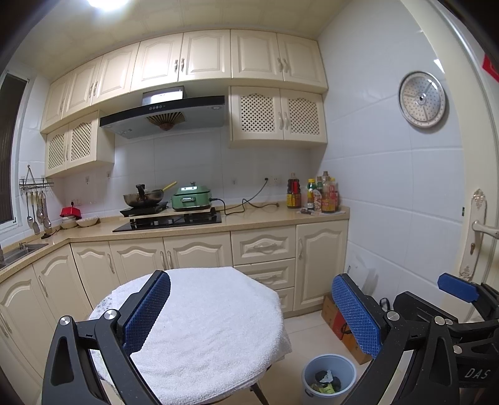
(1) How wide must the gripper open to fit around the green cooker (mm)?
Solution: 153 millimeters.
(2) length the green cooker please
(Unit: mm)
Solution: 258 millimeters.
